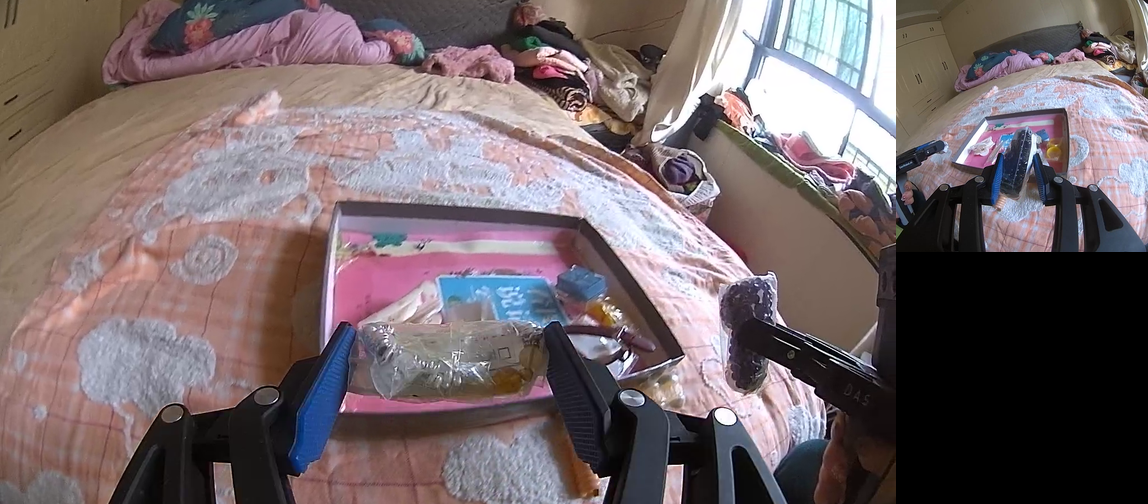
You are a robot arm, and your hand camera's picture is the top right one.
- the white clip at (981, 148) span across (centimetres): 4.2
